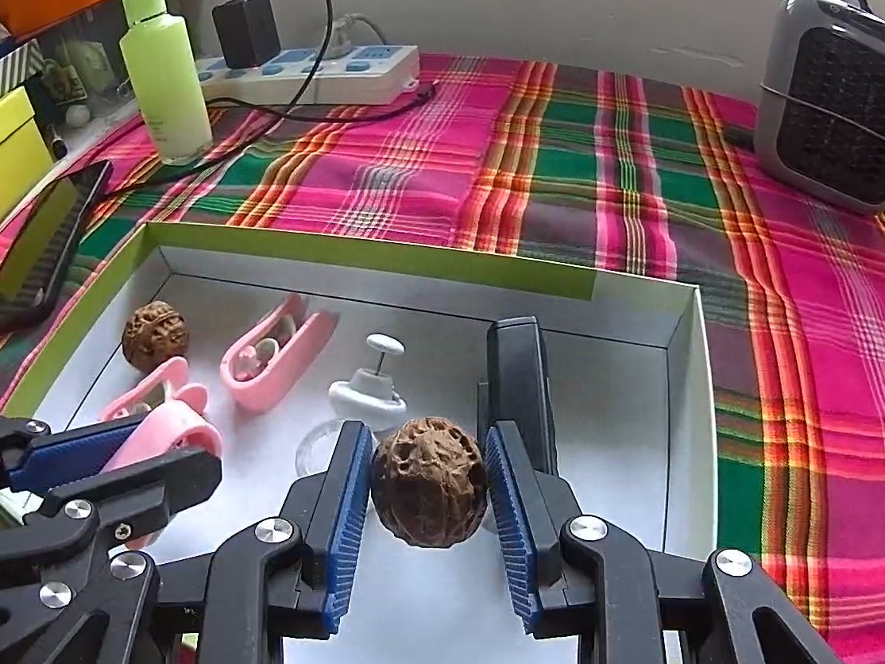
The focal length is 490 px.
With the walnut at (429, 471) as the goal, is the required motion of the pink plastic clip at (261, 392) to the left or to the right in the image?
Answer:
Right
Seen from the camera, does the walnut appear closer or farther than the pink plastic clip?
Answer:
Closer
Is the measured width of the pink plastic clip above 1.2 cm?
Answer:
Yes
